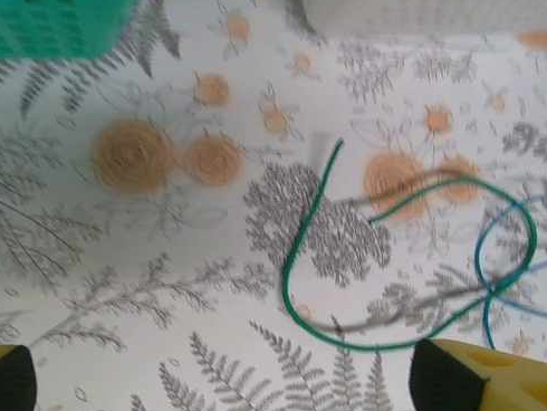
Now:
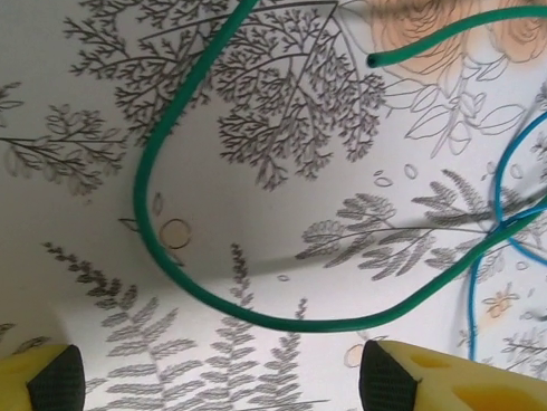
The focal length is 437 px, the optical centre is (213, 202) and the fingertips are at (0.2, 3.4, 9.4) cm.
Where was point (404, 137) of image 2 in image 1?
[408, 252]
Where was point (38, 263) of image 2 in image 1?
[247, 331]
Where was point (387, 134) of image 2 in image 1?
[397, 252]
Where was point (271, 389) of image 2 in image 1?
[373, 401]
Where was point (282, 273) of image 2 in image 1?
[361, 330]
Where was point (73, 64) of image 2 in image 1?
[250, 246]
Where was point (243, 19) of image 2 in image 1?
[313, 215]
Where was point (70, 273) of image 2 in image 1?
[261, 334]
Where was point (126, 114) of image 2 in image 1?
[273, 262]
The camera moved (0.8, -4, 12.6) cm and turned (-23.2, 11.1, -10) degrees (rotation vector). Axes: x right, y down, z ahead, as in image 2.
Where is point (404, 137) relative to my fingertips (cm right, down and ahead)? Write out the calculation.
Match in image 1: (408, 252)
Lens distortion: small
Corrected for the turn = (408, 252) rotated by (23.2, -11.1, 10) degrees = (320, 99)
Parallax in x = 320 - 404 = -84 px
Pixels from centre = 320 - 213 = 107 px
Depth = (focal length × move right - pixels from centre × move ahead) / parallax = (437 × 0.8 - 107 × 12.6) / (-84) = (349.6 - 1348.2) / (-84) = -998.6 / (-84) = 11.9 cm
Right of the camera = (x - centre x) × depth / focal length = (404 - 213) × 11.9 / 437 = 5.2 cm
Down from the camera = (y - centre y) × depth / focal length = (137 - 202) × 11.9 / 437 = -1.8 cm
From the fingertips = (right, down, depth) - fingertips = (5.2, -1.8, 11.9) - (0.2, 3.4, 9.4) = (5.0, -5.2, 2.5) cm
Is that point where the fingertips would close? no
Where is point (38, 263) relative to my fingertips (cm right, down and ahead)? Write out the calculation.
Match in image 1: (247, 331)
Lens distortion: small
Corrected for the turn = (247, 331) rotated by (23.2, -11.1, 10) degrees = (155, 147)
Parallax in x = 155 - 38 = 117 px
Pixels from centre = 155 - 213 = -58 px
Depth = (focal length × move right - pixels from centre × move ahead) / parallax = (437 × 0.8 - (-58) × 12.6) / 117 = (349.6 - (-730.8)) / 117 = 1080.4 / 117 = 9.2 cm
Right of the camera = (x - centre x) × depth / focal length = (38 - 213) × 9.2 / 437 = -3.7 cm
Down from the camera = (y - centre y) × depth / focal length = (263 - 202) × 9.2 / 437 = 1.3 cm
From the fingertips = (right, down, depth) - fingertips = (-3.7, 1.3, 9.2) - (0.2, 3.4, 9.4) = (-3.9, -2.1, -0.2) cm
Is that point where the fingertips would close? no
